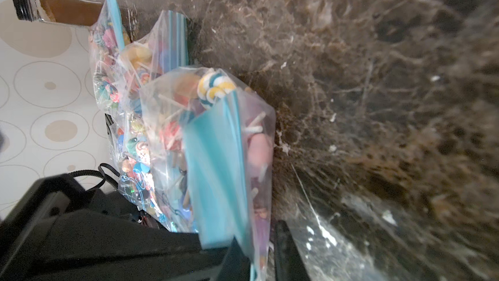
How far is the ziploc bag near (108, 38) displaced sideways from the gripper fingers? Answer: left: 20.6 centimeters
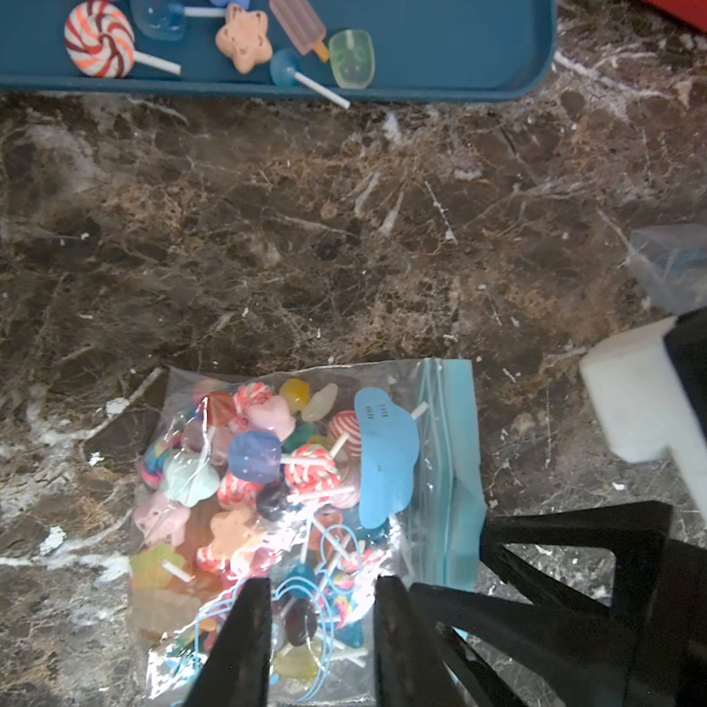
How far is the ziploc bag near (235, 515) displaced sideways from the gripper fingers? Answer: left: 3.4 centimeters
